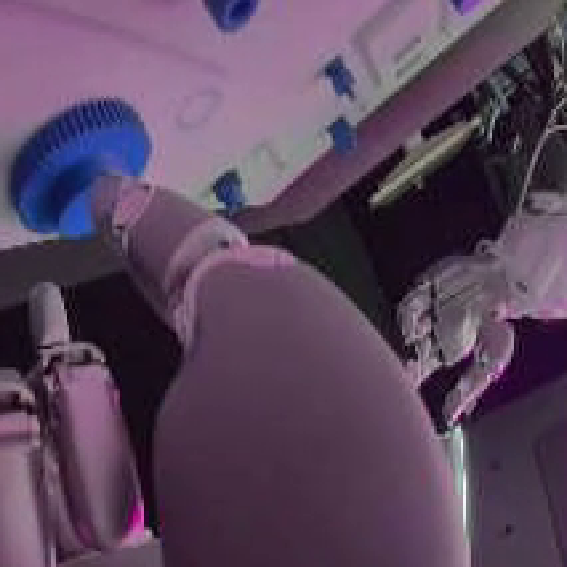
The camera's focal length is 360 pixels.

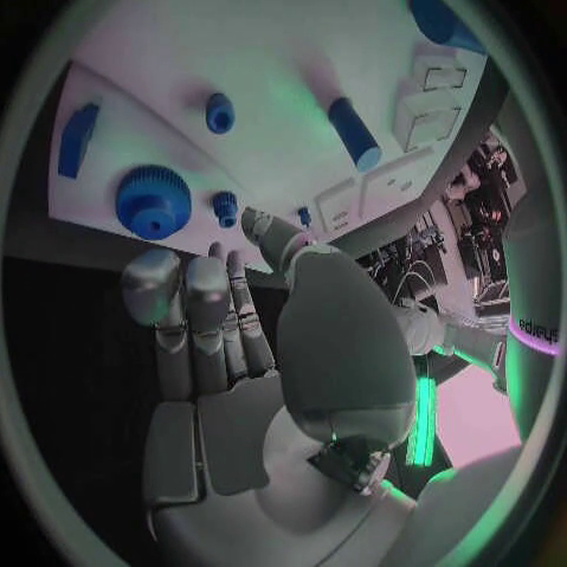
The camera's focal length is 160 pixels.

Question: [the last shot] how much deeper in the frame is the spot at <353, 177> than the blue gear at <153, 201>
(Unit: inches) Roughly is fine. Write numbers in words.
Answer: three inches

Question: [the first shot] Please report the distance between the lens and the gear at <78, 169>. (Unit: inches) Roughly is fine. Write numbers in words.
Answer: four inches

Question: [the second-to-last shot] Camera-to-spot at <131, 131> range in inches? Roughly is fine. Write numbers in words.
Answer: five inches

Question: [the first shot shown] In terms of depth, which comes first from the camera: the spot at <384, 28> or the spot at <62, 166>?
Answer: the spot at <62, 166>

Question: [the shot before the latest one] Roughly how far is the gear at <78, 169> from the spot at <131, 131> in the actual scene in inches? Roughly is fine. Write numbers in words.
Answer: one inch

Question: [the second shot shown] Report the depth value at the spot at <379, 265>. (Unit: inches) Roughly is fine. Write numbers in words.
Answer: fifty-two inches

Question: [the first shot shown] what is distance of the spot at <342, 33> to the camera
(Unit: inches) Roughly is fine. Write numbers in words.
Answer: eight inches

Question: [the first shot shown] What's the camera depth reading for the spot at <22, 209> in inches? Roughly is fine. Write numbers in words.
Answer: four inches

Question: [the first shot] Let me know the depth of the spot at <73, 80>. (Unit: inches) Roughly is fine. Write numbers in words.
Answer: four inches

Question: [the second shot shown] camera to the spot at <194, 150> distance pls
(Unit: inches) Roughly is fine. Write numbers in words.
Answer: three inches

